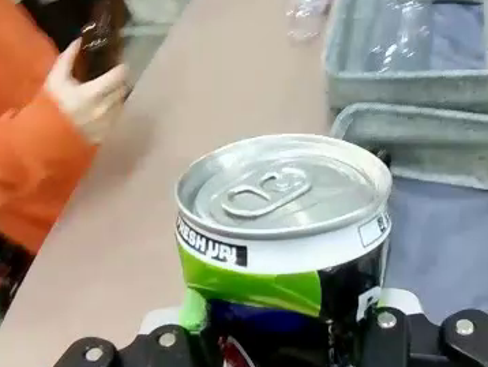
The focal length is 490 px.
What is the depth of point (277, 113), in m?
0.64
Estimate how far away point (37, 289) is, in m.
0.54
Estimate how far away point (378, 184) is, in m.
0.11
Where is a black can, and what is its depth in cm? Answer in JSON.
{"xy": [282, 244], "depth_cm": 9.9}
